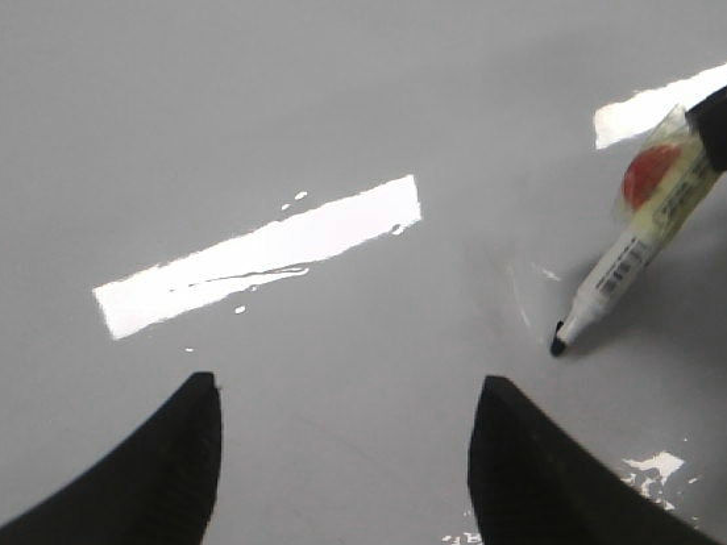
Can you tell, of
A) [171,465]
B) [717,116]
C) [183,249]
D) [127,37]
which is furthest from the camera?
[127,37]

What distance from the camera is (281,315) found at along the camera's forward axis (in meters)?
0.25

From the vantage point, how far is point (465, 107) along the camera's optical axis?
308 mm

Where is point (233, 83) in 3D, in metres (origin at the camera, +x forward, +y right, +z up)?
(0.285, -0.058, 0.085)

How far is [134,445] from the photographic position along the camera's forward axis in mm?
87

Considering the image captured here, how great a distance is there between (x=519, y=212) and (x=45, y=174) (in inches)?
7.78

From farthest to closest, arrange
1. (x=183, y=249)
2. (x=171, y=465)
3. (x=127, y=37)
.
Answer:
(x=127, y=37)
(x=183, y=249)
(x=171, y=465)

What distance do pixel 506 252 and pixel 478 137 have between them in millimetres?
59

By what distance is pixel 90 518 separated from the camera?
0.232 ft

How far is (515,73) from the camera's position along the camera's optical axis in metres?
0.32

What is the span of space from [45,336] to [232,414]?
0.07 meters

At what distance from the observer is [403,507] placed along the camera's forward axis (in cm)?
23.1

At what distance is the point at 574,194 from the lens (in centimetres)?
30.0

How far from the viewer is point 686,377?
27.4cm

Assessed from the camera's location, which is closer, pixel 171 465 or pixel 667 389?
pixel 171 465

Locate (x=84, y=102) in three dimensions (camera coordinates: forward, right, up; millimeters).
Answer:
(266, -116, 71)

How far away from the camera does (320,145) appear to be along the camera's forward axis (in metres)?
0.28

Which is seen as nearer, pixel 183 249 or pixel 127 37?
pixel 183 249

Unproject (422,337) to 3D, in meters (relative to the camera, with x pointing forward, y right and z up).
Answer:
(0.257, 0.023, -0.025)

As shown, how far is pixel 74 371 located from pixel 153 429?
0.15 metres

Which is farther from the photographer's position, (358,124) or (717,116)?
(358,124)

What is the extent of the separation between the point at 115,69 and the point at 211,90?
41 mm
